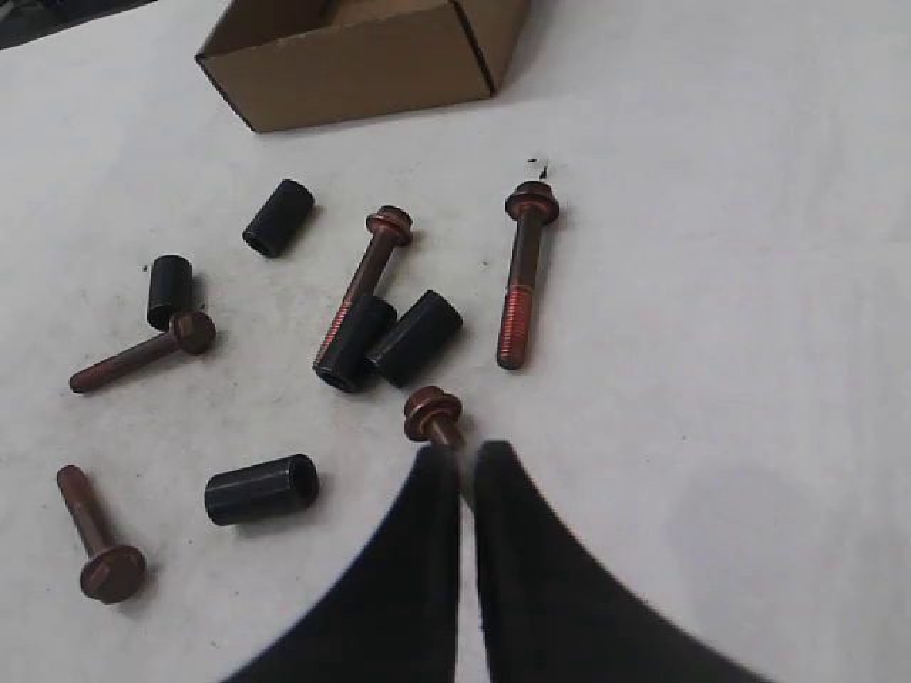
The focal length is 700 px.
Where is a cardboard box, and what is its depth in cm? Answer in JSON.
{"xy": [292, 63], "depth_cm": 33.3}
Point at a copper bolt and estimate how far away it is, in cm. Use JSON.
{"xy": [432, 409], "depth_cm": 22.6}
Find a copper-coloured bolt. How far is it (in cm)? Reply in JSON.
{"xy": [533, 207], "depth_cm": 26.5}
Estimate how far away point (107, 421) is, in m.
0.295
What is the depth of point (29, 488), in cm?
28.8
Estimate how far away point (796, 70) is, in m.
0.266
